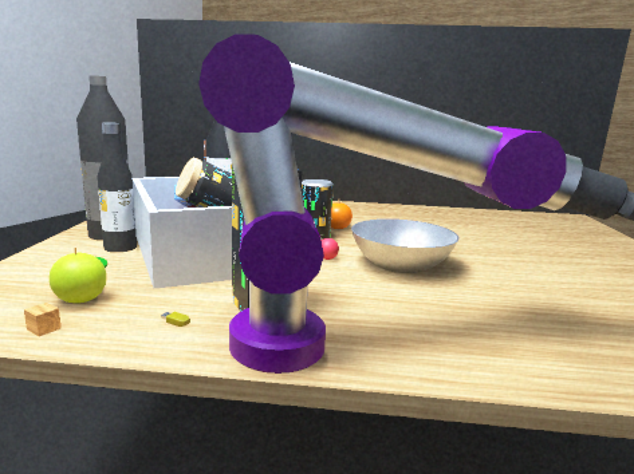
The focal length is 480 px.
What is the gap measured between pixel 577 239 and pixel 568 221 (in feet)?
0.595

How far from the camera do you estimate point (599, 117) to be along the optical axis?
1.296 metres

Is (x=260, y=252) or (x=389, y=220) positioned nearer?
(x=260, y=252)

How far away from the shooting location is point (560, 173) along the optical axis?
21.62 inches

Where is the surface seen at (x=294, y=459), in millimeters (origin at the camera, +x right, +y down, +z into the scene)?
(-61, 588, 1247)

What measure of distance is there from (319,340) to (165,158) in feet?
3.387

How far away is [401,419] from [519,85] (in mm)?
994

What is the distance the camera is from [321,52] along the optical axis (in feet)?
4.233

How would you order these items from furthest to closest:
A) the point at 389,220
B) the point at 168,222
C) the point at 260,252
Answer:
the point at 389,220 → the point at 168,222 → the point at 260,252

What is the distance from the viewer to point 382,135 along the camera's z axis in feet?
1.642

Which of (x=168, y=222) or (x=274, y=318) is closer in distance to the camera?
(x=274, y=318)

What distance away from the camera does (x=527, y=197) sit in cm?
55.3

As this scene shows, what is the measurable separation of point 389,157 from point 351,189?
0.862 m

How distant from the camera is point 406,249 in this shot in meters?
0.777

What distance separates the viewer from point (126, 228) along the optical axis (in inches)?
34.08

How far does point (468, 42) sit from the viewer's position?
1.263 metres

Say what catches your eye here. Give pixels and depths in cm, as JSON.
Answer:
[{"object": "bowl", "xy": [404, 236], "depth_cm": 94.4}, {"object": "block", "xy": [42, 319], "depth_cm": 55.8}, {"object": "can", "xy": [319, 204], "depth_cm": 96.4}, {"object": "bottle", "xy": [115, 194], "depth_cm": 84.0}]

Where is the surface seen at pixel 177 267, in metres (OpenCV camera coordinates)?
(-0.214, 0.046, 0.724)
